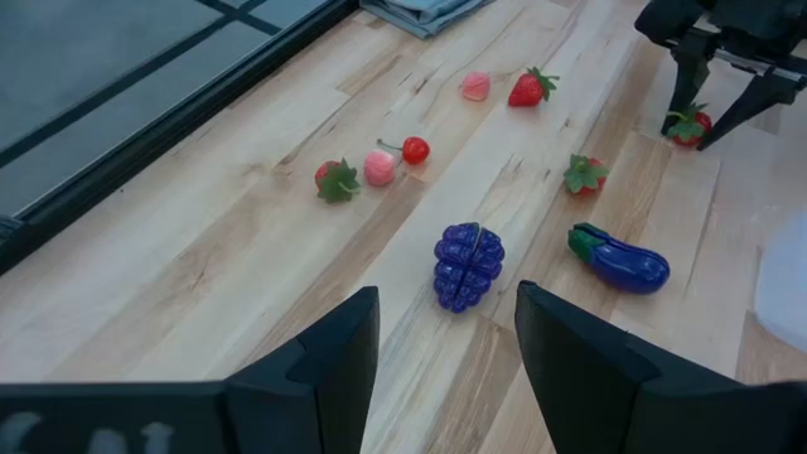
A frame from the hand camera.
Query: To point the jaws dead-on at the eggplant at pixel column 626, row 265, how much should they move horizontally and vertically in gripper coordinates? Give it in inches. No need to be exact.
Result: right: 6 in; down: 3 in
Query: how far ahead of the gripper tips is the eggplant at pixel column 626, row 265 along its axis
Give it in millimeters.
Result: roughly 175 mm
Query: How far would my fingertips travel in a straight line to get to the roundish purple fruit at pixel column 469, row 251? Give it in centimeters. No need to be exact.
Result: roughly 17 cm
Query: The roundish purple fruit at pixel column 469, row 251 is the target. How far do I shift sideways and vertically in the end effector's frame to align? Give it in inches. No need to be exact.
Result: right: 1 in; down: 2 in
